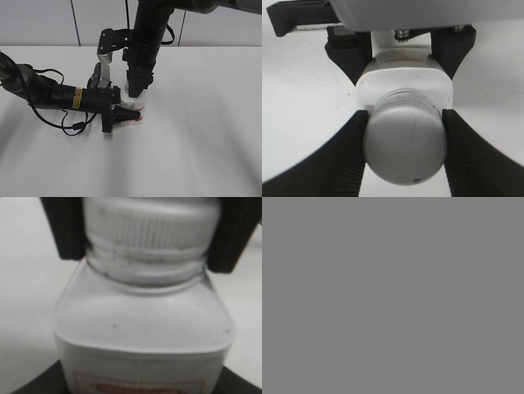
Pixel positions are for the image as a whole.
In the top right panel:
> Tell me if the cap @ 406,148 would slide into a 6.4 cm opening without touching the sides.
Yes.
